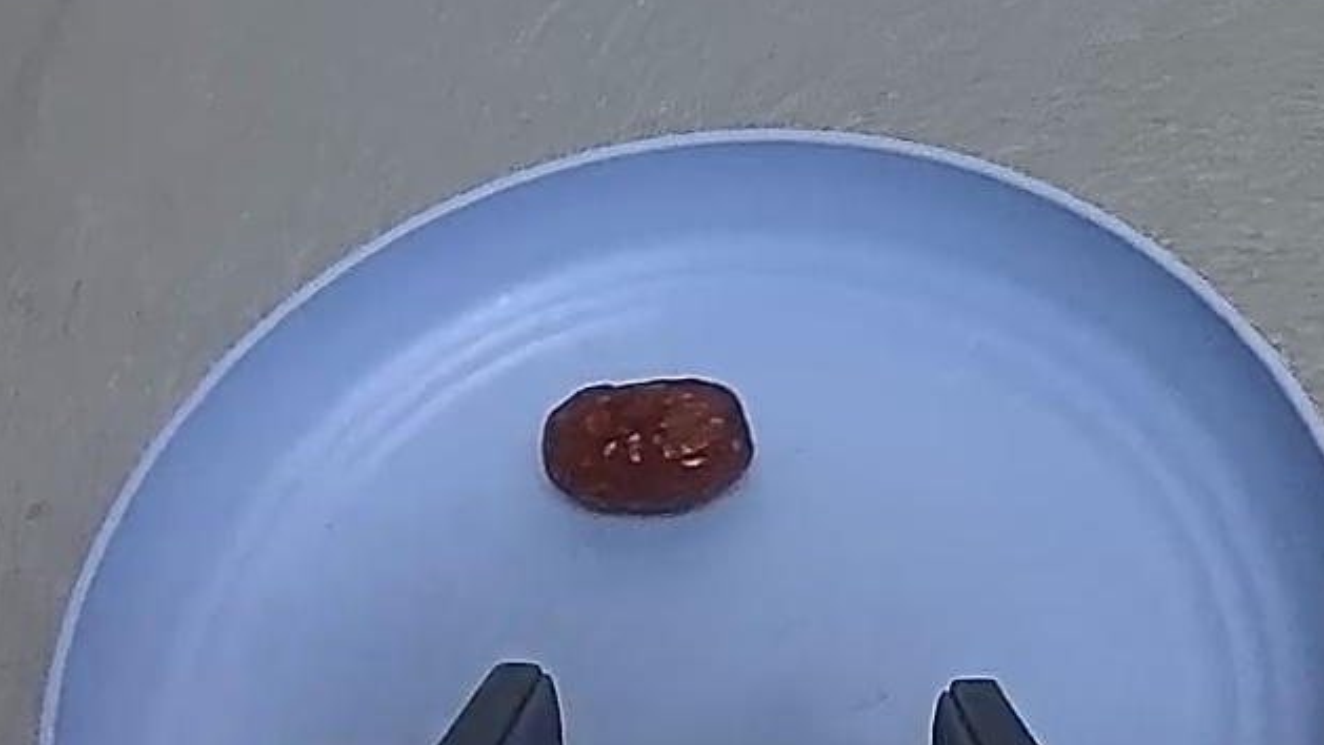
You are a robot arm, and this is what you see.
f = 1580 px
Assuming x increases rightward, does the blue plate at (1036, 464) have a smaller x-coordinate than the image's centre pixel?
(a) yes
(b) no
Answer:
(b) no
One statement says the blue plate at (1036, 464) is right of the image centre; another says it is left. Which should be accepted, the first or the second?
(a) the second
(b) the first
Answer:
(b) the first
